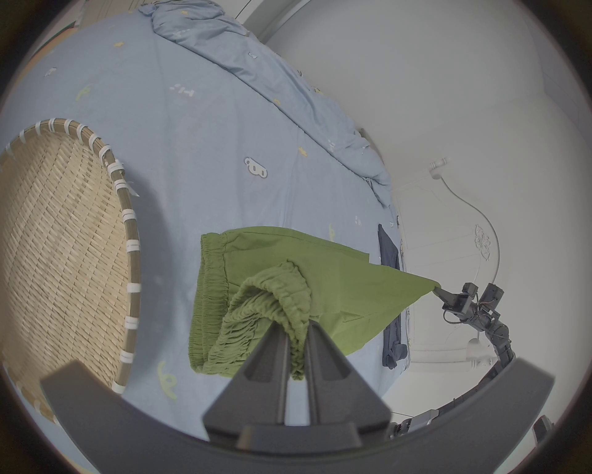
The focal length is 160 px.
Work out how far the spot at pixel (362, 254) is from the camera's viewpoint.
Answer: 19.8in
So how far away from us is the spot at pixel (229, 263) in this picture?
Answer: 7.6in
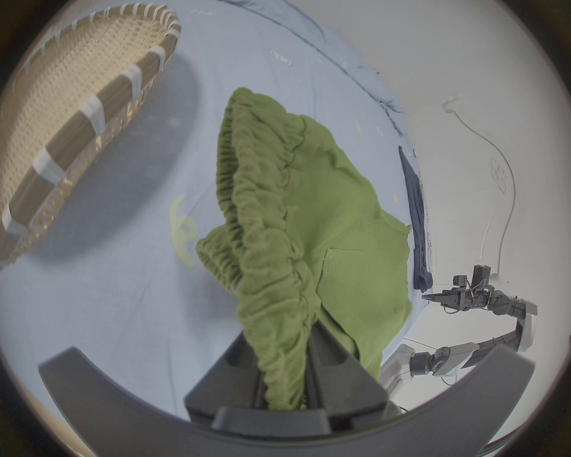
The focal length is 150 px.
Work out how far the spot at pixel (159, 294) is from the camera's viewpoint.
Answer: 3.6in
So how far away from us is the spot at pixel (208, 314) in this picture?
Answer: 4.3in
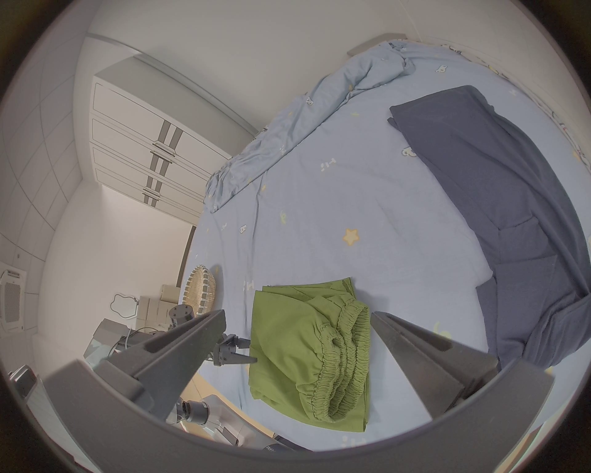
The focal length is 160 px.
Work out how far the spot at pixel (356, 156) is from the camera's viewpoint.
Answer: 14.6in
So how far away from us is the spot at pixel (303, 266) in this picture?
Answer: 14.2in
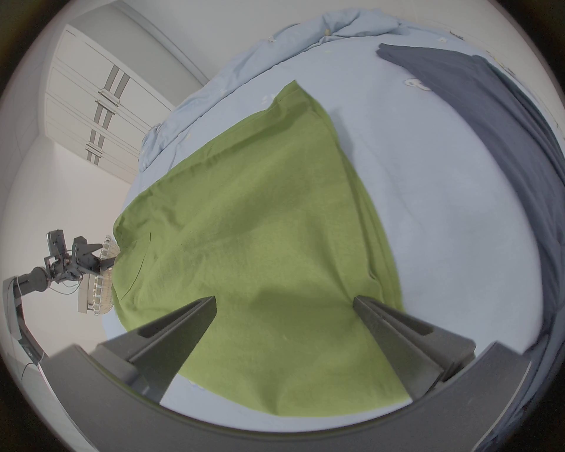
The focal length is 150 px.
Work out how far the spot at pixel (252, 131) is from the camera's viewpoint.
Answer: 5.2in
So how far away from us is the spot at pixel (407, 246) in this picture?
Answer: 3.0in
